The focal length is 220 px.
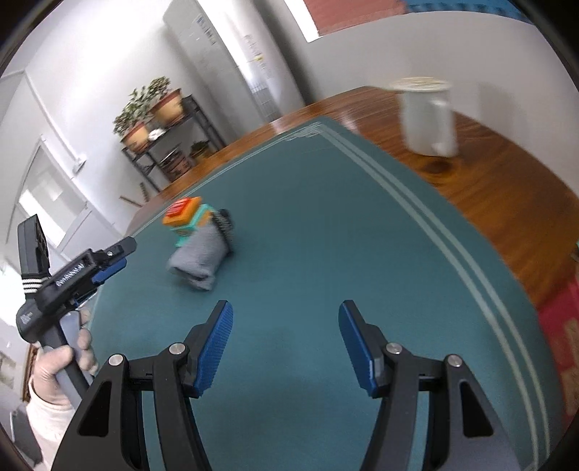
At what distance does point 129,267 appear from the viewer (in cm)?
42.5

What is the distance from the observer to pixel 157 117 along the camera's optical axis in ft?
3.576

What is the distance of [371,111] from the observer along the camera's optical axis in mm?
399

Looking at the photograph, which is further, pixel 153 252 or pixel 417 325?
pixel 153 252

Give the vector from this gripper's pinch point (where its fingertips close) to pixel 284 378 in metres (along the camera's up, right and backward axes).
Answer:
(-0.068, -0.001, -0.027)

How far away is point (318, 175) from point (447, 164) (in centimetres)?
18.7

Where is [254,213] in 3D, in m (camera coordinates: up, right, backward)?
(0.048, -0.044, -0.316)

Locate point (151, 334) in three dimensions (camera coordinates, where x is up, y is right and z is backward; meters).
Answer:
(-0.122, -0.186, -0.253)

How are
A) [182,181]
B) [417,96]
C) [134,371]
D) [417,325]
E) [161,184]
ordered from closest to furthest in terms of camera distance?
[134,371]
[417,325]
[417,96]
[182,181]
[161,184]

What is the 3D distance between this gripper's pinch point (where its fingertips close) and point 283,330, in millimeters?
66

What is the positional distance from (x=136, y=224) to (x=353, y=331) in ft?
2.415

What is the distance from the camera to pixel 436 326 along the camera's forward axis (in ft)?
0.420

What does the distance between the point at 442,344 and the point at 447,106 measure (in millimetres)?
248

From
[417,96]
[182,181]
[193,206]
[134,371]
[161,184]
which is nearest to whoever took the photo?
[134,371]

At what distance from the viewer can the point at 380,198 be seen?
23.1 centimetres

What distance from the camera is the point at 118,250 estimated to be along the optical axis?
0.656 feet

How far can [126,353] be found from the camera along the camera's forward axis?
0.826 feet

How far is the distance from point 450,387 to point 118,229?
258.4 centimetres

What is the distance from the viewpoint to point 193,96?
125.4 cm

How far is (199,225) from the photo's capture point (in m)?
0.293

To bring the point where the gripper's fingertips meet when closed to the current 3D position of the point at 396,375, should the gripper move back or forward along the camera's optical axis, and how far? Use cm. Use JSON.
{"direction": "back", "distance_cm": 7.2}

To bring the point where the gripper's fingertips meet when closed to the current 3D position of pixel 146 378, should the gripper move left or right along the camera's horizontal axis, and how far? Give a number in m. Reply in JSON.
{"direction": "left", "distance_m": 0.052}

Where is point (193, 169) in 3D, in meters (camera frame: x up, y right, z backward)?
(0.256, -0.300, -0.656)

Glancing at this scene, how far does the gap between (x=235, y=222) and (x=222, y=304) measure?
23.1cm

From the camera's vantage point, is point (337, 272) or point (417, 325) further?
point (337, 272)

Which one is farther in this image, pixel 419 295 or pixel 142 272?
pixel 142 272

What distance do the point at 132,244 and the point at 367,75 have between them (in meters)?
0.768
